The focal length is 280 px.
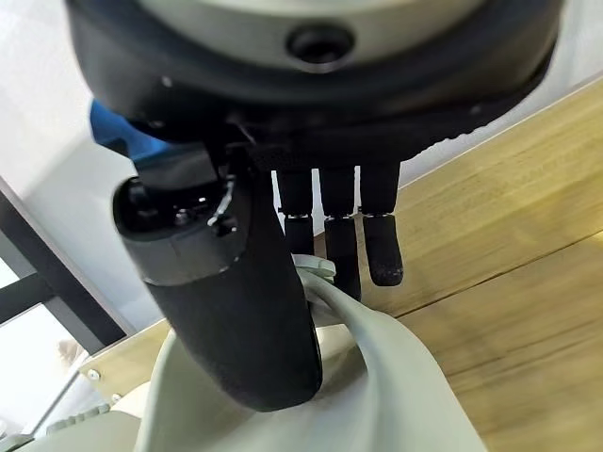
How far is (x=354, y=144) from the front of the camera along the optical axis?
0.206ft

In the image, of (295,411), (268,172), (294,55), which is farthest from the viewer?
(295,411)

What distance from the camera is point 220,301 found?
0.203ft

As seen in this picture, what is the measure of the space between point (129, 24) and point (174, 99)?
0.012m

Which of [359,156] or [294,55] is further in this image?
[359,156]

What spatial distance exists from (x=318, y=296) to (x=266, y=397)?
0.032 meters

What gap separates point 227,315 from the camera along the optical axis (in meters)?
0.064

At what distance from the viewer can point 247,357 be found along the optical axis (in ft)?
0.233

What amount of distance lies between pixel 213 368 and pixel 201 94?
6.3 cm

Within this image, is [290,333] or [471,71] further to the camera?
[290,333]

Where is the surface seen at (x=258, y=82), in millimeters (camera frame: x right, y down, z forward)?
(-7, -26, 49)

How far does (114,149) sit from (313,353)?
0.238 ft

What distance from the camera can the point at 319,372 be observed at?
0.087 meters

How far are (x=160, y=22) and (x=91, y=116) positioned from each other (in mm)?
31

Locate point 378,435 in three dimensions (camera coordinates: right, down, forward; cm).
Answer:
(1.7, 4.4, 6.2)

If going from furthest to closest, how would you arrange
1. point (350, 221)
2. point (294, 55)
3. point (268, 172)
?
1. point (350, 221)
2. point (268, 172)
3. point (294, 55)

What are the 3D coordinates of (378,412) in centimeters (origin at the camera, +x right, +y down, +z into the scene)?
(1.8, 4.1, 6.5)

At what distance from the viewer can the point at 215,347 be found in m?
0.068

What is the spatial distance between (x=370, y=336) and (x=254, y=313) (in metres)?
0.031

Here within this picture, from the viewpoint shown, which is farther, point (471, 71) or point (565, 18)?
point (565, 18)

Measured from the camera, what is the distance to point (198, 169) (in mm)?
56

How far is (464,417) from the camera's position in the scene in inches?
2.76

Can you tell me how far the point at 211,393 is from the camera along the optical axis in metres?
0.105
